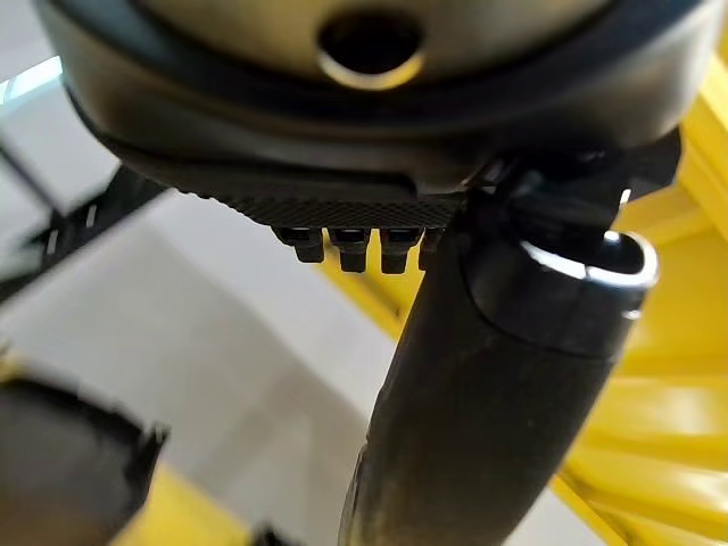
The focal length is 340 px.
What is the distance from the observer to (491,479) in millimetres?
71

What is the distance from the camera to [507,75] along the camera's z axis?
0.05 metres

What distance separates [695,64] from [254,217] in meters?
0.08

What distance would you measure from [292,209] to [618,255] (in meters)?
0.07

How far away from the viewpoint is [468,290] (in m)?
0.06

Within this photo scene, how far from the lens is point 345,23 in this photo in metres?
0.04

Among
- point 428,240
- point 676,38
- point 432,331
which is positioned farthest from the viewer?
point 428,240

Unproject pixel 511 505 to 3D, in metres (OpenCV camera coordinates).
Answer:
(0.027, 0.046, 0.072)

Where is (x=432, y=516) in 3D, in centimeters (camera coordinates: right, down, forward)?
(1.2, 5.1, 7.7)

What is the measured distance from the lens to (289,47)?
44mm

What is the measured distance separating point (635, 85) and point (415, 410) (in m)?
0.07

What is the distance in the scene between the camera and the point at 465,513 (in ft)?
0.25

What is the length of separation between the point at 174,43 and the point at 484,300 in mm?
58

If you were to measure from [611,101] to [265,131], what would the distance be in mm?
49

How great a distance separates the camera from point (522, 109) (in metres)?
0.05

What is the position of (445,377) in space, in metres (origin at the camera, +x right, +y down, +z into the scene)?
(0.013, 0.018, 0.068)

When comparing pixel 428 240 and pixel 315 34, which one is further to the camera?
pixel 428 240

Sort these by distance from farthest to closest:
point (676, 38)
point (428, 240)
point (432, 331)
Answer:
point (428, 240), point (432, 331), point (676, 38)

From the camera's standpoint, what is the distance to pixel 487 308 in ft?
0.20

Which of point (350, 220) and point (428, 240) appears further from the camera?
point (428, 240)

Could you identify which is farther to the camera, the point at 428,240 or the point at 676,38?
the point at 428,240

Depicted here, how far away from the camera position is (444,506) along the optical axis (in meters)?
0.08
